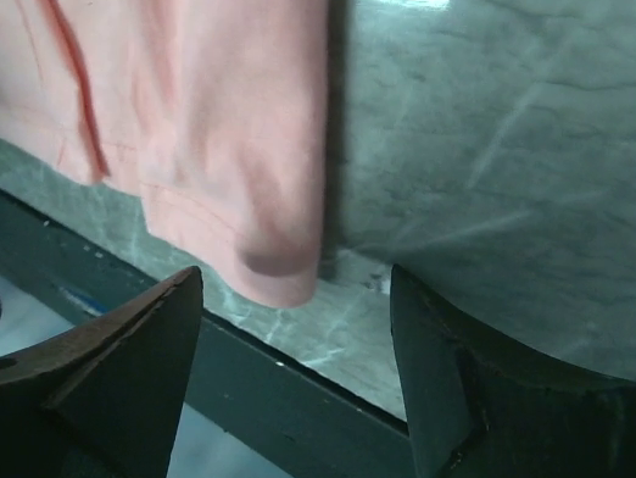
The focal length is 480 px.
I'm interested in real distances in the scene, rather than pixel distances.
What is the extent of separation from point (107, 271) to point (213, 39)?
209mm

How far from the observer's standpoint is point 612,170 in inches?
3.85

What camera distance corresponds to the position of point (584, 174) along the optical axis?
101 mm

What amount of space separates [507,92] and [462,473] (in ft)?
0.242

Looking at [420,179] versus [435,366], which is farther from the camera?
[420,179]

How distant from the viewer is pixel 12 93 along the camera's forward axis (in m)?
0.214

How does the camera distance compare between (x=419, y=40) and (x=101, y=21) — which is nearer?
(x=419, y=40)

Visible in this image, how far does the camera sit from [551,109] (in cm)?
9.7

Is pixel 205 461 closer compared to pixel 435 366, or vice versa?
pixel 435 366

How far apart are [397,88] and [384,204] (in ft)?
0.115

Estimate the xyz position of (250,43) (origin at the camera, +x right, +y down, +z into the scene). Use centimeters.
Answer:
(-1.6, -4.6, 11.0)

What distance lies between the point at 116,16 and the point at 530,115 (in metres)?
0.125

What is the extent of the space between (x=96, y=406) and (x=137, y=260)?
190 millimetres

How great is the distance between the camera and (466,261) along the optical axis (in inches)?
5.24

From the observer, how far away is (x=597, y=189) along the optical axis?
4.00 inches

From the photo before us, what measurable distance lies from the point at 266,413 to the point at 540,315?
0.185 metres

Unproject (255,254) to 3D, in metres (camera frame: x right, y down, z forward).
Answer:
(-0.020, 0.005, 0.152)

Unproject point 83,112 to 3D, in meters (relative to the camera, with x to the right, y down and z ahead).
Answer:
(-0.092, -0.049, 0.184)

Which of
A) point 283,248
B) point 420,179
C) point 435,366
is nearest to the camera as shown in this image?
point 435,366

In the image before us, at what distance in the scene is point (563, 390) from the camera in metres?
0.047

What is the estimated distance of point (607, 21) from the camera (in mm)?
83

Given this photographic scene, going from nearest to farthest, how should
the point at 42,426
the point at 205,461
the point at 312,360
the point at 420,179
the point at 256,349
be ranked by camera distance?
the point at 42,426 < the point at 420,179 < the point at 312,360 < the point at 256,349 < the point at 205,461

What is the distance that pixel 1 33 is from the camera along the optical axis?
0.625 ft
